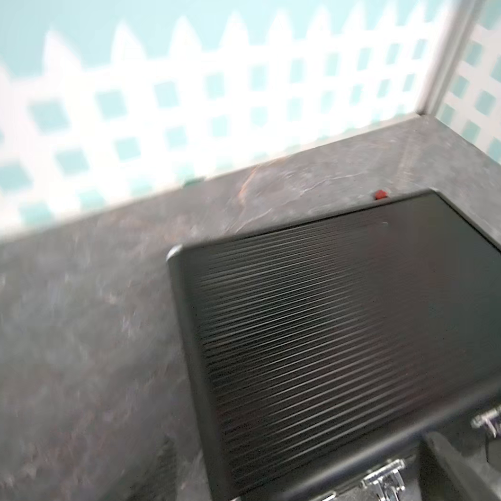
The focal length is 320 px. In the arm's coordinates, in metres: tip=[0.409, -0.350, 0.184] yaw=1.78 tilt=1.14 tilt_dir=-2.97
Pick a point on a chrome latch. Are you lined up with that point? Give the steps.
Chrome latch: at (375, 478)
Where the gripper would land, going straight down: (283, 495)
Error right in the image ≈ 0.062 m
Error up in the image ≈ 0.012 m
Image right, in the arm's axes = (cos(yaw), sin(yaw)) = (cos(1.78), sin(1.78)) = (-0.208, 0.978)
Image up, in the arm's axes = (-sin(yaw), cos(yaw)) = (-0.978, -0.208)
Move = error right * image right + error up * image up = 0.062 * (-0.208, 0.978) + 0.012 * (-0.978, -0.208) = (-0.025, 0.058) m
Target = tip + move = (0.409, -0.350) + (-0.025, 0.058) = (0.384, -0.292) m
Length of the move = sqrt((-0.025)^2 + 0.058^2) = 0.063 m
Lined up (within 0.02 m)? 0.063 >= 0.02, so no
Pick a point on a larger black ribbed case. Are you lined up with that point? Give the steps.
Larger black ribbed case: at (363, 322)
Where the gripper would land, going straight down: (283, 495)
Error right in the image ≈ 0.060 m
Error up in the image ≈ 0.107 m
Image right, in the arm's axes = (cos(yaw), sin(yaw)) = (cos(1.78), sin(1.78)) = (-0.208, 0.978)
Image up, in the arm's axes = (-sin(yaw), cos(yaw)) = (-0.978, -0.208)
Move = error right * image right + error up * image up = 0.060 * (-0.208, 0.978) + 0.107 * (-0.978, -0.208) = (-0.117, 0.036) m
Target = tip + move = (0.409, -0.350) + (-0.117, 0.036) = (0.292, -0.314) m
Length of the move = sqrt((-0.117)^2 + 0.036^2) = 0.122 m
Lined up (within 0.02 m)? 0.122 >= 0.02, so no
